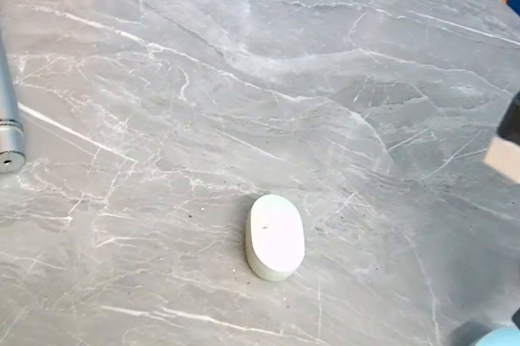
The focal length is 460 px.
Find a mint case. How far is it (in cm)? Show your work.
Position in the image: (274, 237)
Edges: (274, 194), (274, 281)
Size in pixels = 281 - 194 = 87 px
True size ~ 6.1 cm
Depth = focal length * true size / size in pixels = 460 * 6.1 / 87 = 32.3 cm
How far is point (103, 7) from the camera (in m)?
0.48
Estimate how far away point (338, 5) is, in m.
0.58
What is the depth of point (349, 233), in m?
0.38
